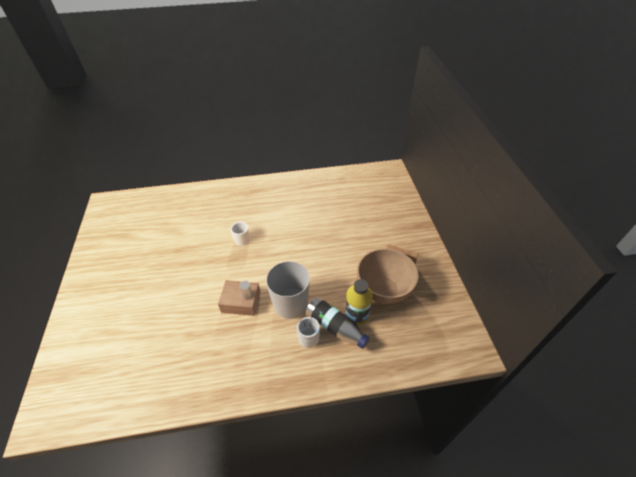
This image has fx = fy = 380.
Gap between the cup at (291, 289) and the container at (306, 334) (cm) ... 3.2 centimetres
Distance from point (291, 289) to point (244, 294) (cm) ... 12.7 centimetres
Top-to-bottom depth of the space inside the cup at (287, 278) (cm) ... 10.0 centimetres
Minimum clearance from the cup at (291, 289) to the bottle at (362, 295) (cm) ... 8.4 centimetres
